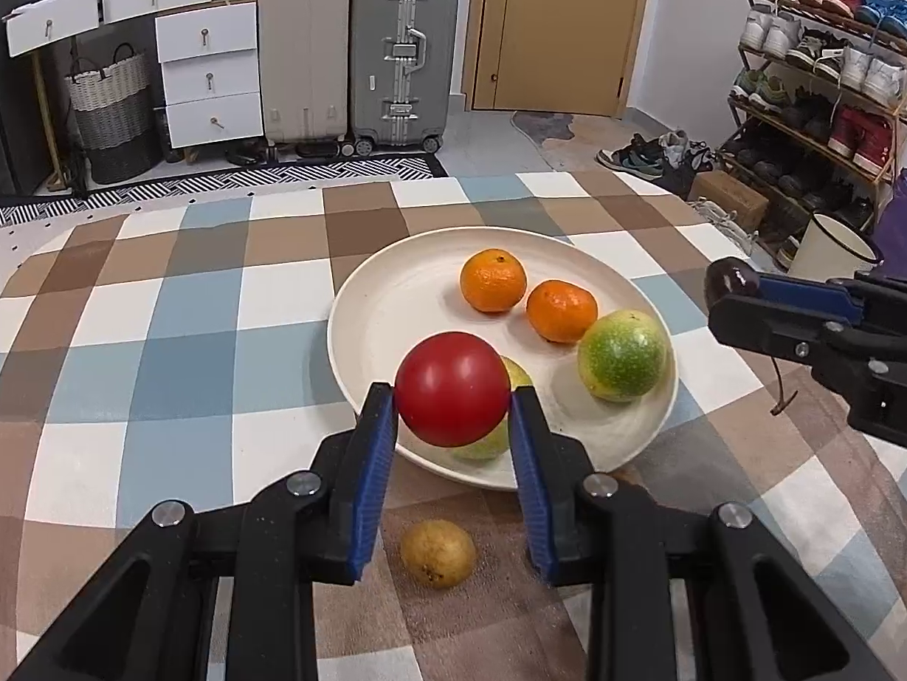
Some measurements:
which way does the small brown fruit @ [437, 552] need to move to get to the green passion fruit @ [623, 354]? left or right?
right
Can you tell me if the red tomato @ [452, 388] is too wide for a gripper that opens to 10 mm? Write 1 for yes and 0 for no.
1
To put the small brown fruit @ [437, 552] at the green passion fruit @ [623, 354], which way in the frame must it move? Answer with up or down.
up
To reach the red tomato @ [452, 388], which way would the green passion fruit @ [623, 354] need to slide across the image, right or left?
left
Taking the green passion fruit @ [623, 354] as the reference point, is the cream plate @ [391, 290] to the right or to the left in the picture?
left
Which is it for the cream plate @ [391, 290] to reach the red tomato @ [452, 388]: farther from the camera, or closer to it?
closer
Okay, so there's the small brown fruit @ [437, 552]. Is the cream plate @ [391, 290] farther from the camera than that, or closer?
farther
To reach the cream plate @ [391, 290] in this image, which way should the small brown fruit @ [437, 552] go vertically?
up
